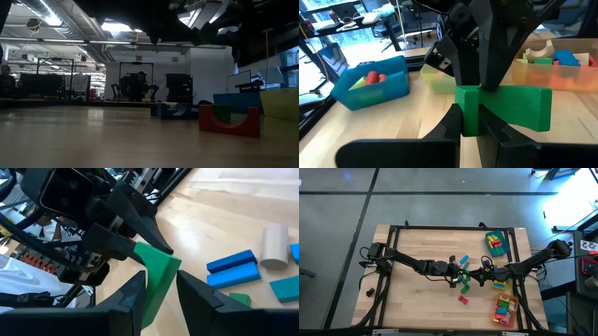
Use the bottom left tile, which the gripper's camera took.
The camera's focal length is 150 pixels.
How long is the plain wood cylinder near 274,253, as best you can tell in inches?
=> 2.7 inches
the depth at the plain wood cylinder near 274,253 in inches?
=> 7.9 inches
